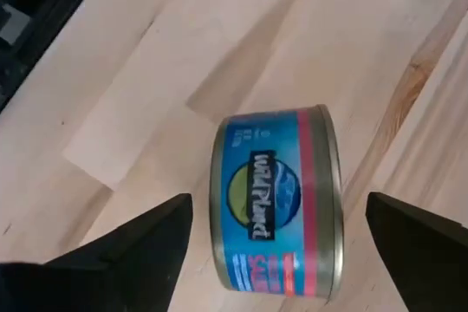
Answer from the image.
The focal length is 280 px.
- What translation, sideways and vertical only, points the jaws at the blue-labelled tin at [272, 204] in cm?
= left by 0.5, up by 0.8
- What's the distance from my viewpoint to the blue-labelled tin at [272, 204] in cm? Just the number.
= 9.5
